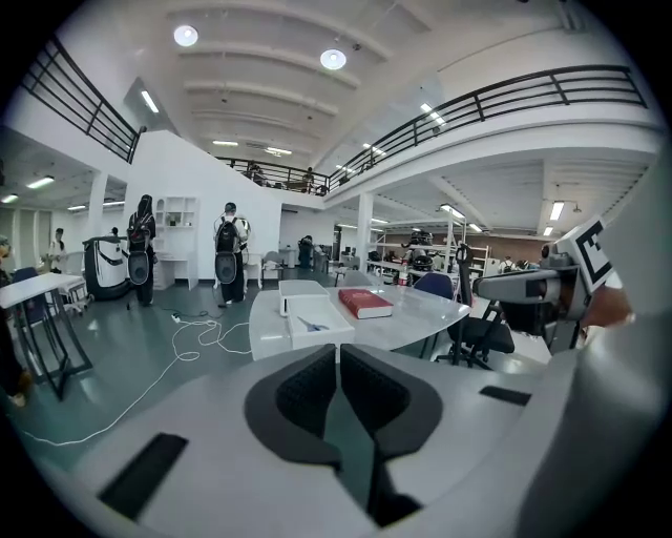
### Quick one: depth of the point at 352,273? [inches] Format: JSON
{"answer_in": 59.6}

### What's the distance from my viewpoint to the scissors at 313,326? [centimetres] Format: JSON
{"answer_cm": 51.9}

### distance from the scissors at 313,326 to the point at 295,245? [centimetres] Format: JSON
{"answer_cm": 601.9}

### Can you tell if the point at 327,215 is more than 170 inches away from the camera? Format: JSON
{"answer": true}

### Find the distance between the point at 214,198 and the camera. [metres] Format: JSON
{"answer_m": 2.813}

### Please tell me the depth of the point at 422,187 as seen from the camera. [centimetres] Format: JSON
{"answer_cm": 330.0}

